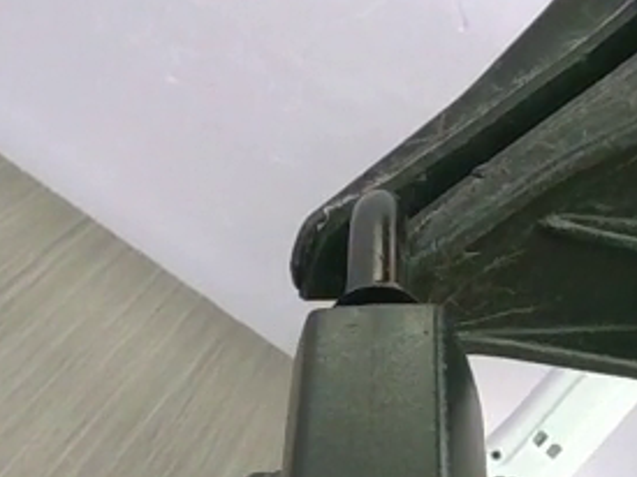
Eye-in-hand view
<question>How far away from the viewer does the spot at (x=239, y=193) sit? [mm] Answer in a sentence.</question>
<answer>The spot at (x=239, y=193) lies at roughly 875 millimeters from the camera.</answer>
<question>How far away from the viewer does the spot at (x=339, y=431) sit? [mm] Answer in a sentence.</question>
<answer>The spot at (x=339, y=431) lies at roughly 105 millimeters from the camera.</answer>
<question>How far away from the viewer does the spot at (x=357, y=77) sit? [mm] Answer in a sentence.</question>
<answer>The spot at (x=357, y=77) lies at roughly 817 millimeters from the camera.</answer>
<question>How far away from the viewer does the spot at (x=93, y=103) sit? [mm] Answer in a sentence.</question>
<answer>The spot at (x=93, y=103) lies at roughly 881 millimeters from the camera.</answer>
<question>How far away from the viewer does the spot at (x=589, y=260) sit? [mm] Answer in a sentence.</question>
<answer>The spot at (x=589, y=260) lies at roughly 165 millimeters from the camera.</answer>
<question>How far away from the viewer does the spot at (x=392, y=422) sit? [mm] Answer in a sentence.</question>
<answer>The spot at (x=392, y=422) lies at roughly 105 millimeters from the camera.</answer>
